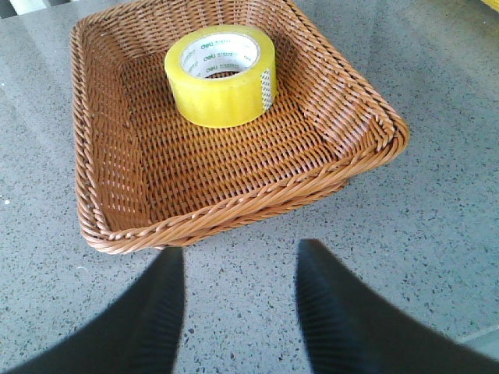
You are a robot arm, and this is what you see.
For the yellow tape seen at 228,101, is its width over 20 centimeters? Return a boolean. False
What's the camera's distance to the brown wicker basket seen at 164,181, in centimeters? 34.8 centimeters
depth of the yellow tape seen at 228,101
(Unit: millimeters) 359 millimeters
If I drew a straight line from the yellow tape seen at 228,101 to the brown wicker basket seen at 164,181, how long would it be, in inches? 3.7 inches
